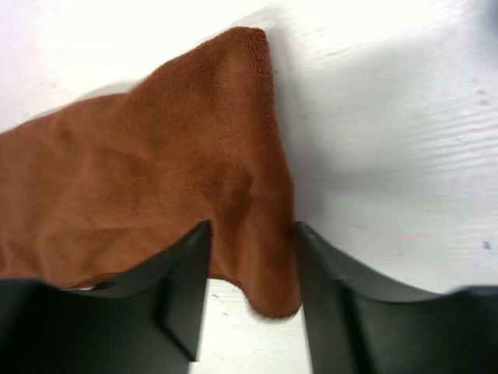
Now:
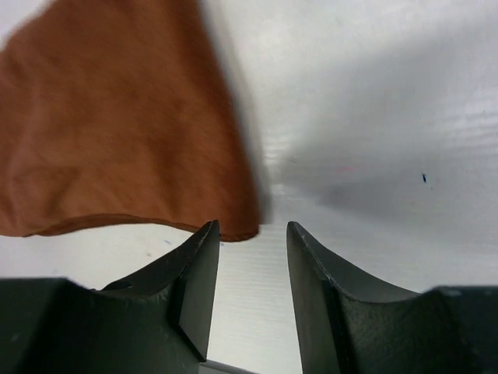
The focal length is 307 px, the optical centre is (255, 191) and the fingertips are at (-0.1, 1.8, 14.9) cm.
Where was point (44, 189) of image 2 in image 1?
[83, 248]
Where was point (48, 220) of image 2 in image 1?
[81, 276]
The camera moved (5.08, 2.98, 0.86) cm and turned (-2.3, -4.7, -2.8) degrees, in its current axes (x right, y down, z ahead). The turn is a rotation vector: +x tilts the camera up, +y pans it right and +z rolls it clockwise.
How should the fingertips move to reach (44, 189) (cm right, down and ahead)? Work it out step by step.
Same point in image 1: (83, 248)
Lens distortion: small
With the camera's turn undone = (83, 248) rotated by (2.3, 4.7, 2.8) degrees = (113, 226)
Parallax in x = 113 - 44 = 69 px
Pixels from centre = 113 - 255 = -142 px
Depth = (focal length * move right - pixels from centre * move ahead) / parallax = (307 * 5.08 - (-142) * 0.86) / 69 = (1559.56 - (-122.12)) / 69 = 1681.68 / 69 = 24.4 cm
Right of the camera: about -17.0 cm
Down from the camera: about -0.2 cm
From the fingertips = (right, down, depth) - fingertips = (-17.0, -0.2, 24.4) - (-0.1, 1.8, 14.9) = (-16.9, -2.0, 9.5) cm
Between the fingers? no
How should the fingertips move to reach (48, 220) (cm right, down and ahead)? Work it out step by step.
Same point in image 1: (81, 276)
Lens distortion: small
With the camera's turn undone = (81, 276) rotated by (2.3, 4.7, 2.8) degrees = (111, 252)
Parallax in x = 111 - 48 = 63 px
Pixels from centre = 111 - 255 = -144 px
Depth = (focal length * move right - pixels from centre * move ahead) / parallax = (307 * 5.08 - (-144) * 0.86) / 63 = (1559.56 - (-123.84)) / 63 = 1683.4 / 63 = 26.7 cm
Right of the camera: about -18.2 cm
Down from the camera: about 2.5 cm
From the fingertips = (right, down, depth) - fingertips = (-18.2, 2.5, 26.7) - (-0.1, 1.8, 14.9) = (-18.1, 0.7, 11.8) cm
Between the fingers? no
